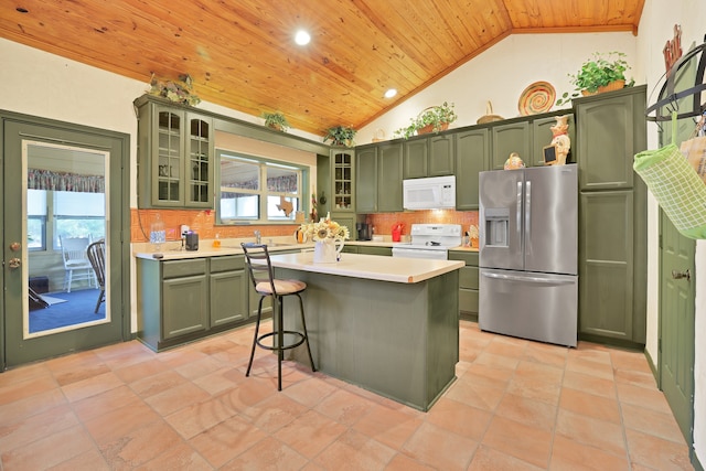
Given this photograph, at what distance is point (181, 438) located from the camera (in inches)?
77.9

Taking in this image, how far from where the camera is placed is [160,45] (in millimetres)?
3283

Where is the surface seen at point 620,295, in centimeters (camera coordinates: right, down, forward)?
(257, 57, 329)

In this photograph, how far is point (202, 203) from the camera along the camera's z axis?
3.92 meters

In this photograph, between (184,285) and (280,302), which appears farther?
(184,285)

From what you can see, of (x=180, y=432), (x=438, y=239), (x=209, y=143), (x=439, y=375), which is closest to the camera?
(x=180, y=432)

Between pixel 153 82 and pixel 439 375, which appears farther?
pixel 153 82

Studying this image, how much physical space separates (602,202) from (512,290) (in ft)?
3.98

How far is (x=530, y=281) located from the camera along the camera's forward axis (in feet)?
11.6

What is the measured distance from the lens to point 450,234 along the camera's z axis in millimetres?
4746

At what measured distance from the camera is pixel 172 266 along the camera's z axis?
334cm

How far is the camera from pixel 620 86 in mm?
3264

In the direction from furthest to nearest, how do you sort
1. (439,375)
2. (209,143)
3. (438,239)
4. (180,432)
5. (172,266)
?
(438,239) → (209,143) → (172,266) → (439,375) → (180,432)

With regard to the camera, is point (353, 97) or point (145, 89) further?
point (353, 97)

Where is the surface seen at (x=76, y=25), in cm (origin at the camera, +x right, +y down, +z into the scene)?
(-231, -175, 286)

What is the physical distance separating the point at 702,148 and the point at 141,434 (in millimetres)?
2916

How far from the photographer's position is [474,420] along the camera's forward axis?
2.14 m

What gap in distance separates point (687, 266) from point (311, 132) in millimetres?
4888

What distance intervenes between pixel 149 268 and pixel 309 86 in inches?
116

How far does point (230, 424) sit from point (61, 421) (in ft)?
3.53

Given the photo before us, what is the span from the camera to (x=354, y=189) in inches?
225

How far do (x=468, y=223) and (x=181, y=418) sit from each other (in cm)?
406

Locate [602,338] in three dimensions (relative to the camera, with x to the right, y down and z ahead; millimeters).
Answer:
(2493, 1024, 3418)
